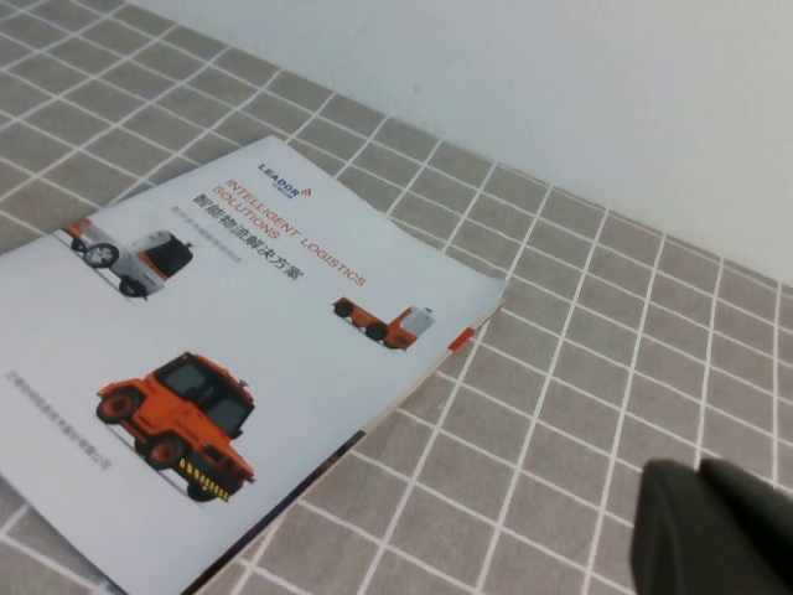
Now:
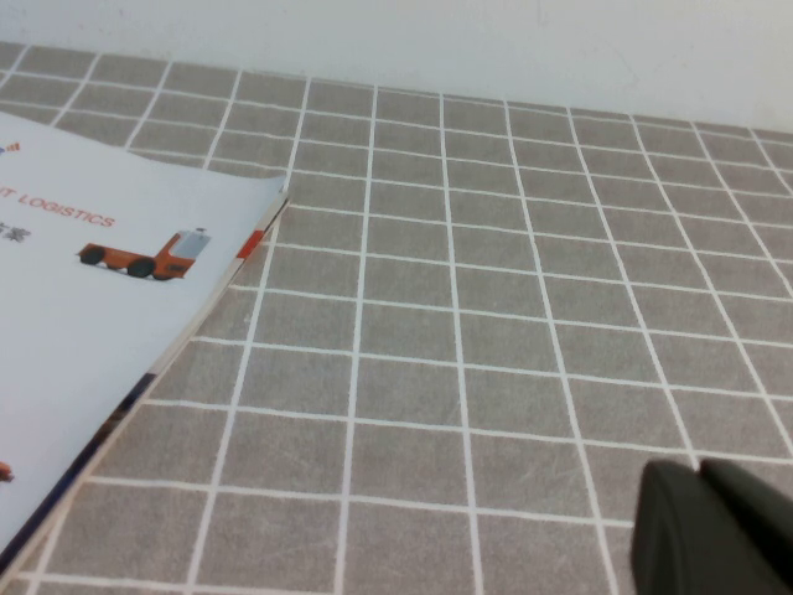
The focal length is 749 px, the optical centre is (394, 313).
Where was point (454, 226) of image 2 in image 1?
[635, 373]
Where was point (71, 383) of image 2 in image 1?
[305, 418]
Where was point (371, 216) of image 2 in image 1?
[565, 340]
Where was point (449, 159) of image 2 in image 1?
[651, 303]
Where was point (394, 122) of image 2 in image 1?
[613, 250]
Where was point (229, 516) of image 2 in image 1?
[389, 572]
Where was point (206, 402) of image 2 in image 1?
[394, 468]
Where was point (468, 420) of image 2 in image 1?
[593, 563]
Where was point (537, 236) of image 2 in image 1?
[708, 408]
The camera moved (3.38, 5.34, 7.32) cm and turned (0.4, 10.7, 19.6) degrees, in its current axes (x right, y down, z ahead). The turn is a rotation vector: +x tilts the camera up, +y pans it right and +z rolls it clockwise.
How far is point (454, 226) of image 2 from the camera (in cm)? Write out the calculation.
Match in image 1: (635, 373)
Lens distortion: small
Without the rotation = (635, 373) rotated by (-0.4, -10.7, -19.6) degrees = (497, 318)
Shift in y = 318 − 226 = 92 px
Pixels from centre = 318 − 313 = 5 px
Depth = (focal length × move down − pixels from centre × move ahead) / shift = (749 × 5.34 − 5 × 7.32) / 92 = (3999.66 − 36.6) / 92 = 3963.06 / 92 = 43.1 cm
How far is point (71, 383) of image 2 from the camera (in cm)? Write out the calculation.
Match in image 1: (305, 418)
Lens distortion: small
Without the rotation = (305, 418) rotated by (-0.4, -10.7, -19.6) degrees = (205, 476)
Shift in x = 205 − 71 = 134 px
Pixels from centre = 205 − 394 = -189 px
Depth = (focal length × move right − pixels from centre × move ahead) / shift = (749 × 3.38 − (-189) × 7.32) / 134 = (2531.62 − (-1383.48)) / 134 = 3915.1 / 134 = 29.2 cm
